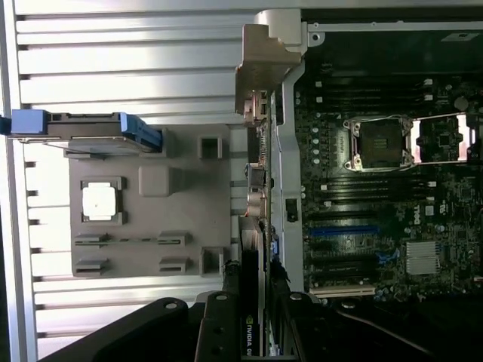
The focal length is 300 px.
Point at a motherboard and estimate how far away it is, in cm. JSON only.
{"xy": [389, 143], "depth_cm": 40.1}
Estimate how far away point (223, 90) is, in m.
0.411
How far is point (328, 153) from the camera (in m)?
0.397
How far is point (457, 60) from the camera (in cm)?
35.5
